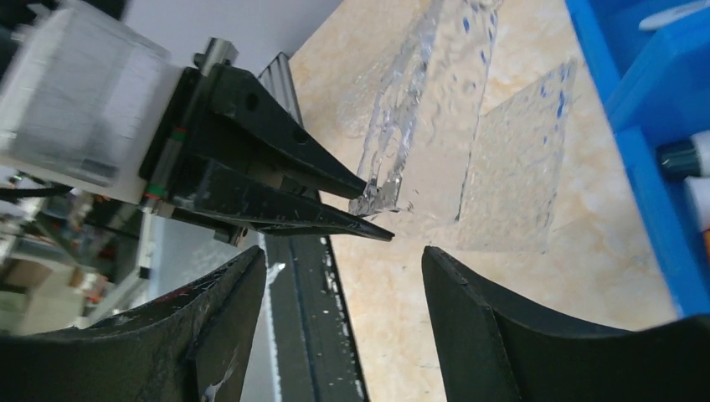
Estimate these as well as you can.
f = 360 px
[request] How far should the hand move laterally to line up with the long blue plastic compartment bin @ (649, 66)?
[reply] Right 17.3 cm
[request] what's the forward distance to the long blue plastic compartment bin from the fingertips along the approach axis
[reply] 11.2 cm
